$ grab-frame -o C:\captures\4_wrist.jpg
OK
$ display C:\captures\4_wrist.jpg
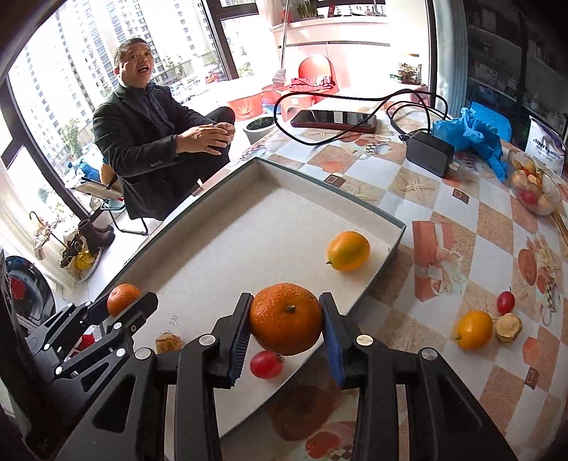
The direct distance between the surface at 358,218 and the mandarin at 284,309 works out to 0.147m.
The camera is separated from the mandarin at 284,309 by 0.095m.
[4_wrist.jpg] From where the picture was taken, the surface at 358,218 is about 0.210m away.
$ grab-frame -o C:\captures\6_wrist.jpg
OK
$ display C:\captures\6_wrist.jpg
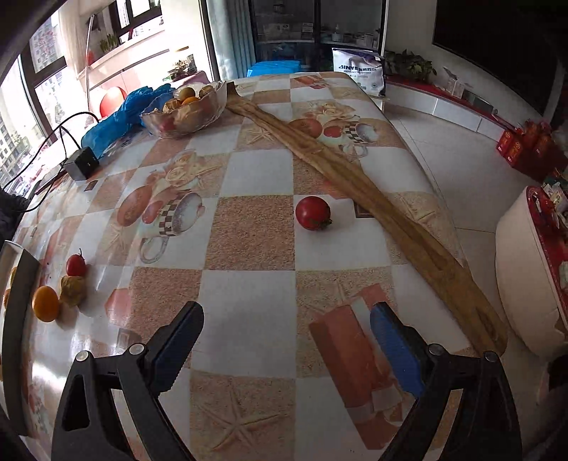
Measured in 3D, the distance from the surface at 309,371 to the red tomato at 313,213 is 0.094m.
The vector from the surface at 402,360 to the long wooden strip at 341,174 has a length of 0.139m.
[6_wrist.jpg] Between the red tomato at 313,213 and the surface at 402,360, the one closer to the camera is the surface at 402,360.
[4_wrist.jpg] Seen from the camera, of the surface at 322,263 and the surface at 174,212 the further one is the surface at 174,212.
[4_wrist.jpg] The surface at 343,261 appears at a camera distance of 0.174m.
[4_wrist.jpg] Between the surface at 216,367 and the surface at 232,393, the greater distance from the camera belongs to the surface at 232,393.
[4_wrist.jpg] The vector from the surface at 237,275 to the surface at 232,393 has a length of 0.113m.
